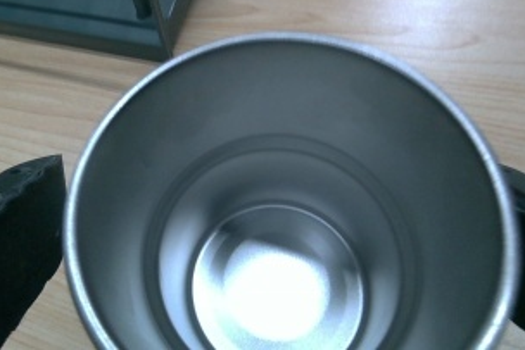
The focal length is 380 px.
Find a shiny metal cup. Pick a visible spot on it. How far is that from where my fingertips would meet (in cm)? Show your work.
Where the fingertips would meet: pixel (250, 164), depth ≈ 11.2 cm
Shiny metal cup: pixel (290, 221), depth ≈ 11.1 cm
Forward = object depth - fingertip depth = 11.1 - 11.2 = -0.1 cm
Right of the fingertips ≈ 1.2 cm
Down from the fingertips ≈ 1.7 cm
Total distance = √(forward² + right² + down²) = √((-0.1)² + 1.2² + 1.7²) = 2.1 cm
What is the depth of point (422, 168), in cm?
6.9
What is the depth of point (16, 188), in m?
0.067
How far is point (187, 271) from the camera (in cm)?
9.9
